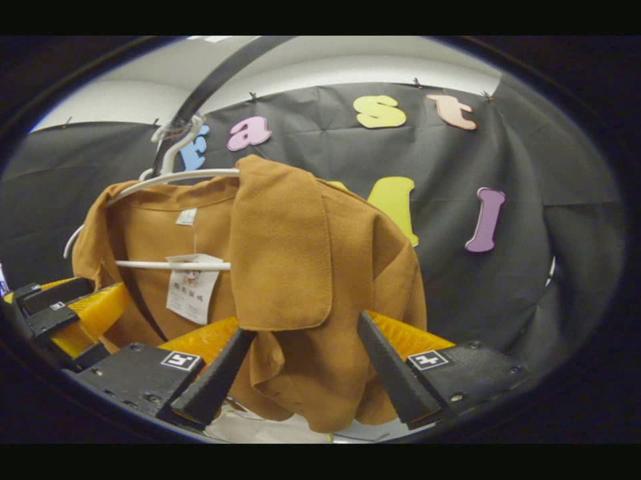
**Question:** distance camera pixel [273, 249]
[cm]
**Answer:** I'd say 13.2 cm.

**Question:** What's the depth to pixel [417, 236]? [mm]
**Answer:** The depth is 639 mm.

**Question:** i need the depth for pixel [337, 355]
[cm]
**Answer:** I'd estimate 13.0 cm.

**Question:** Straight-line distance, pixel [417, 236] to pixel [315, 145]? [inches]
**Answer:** I'd say 20.3 in.

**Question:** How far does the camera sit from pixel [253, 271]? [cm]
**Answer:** Its depth is about 12.7 cm.

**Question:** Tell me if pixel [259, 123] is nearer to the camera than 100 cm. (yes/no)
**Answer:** Yes.

